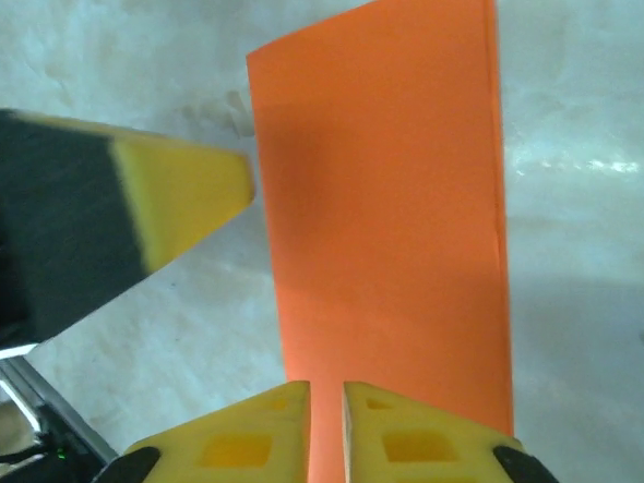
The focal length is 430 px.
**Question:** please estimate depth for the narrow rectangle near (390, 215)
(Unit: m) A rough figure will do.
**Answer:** Depth: 0.15 m.

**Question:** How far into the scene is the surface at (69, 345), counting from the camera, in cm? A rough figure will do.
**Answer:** Its depth is about 39 cm.

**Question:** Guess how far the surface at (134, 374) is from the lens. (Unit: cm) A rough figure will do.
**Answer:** The camera is 31 cm from the surface at (134, 374).

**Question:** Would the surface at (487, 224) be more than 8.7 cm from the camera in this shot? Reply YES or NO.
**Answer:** YES

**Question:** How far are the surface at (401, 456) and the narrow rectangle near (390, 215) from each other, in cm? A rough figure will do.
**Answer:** Around 9 cm, point to point.

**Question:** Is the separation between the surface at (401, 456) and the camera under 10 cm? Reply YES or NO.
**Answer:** YES

